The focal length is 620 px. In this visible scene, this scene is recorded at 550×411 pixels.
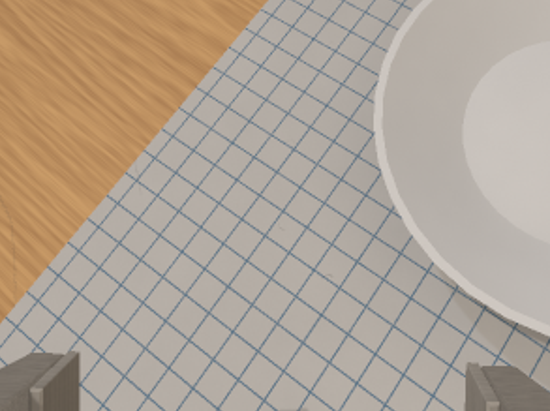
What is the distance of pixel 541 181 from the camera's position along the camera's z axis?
0.706 ft

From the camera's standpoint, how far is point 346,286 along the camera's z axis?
0.727 feet

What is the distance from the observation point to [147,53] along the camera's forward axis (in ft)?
0.86

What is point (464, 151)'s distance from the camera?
0.22 metres

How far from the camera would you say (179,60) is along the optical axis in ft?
0.85

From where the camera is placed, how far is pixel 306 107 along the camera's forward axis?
24.3 cm

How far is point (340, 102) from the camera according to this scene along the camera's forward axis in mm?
241

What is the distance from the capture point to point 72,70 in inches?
10.52
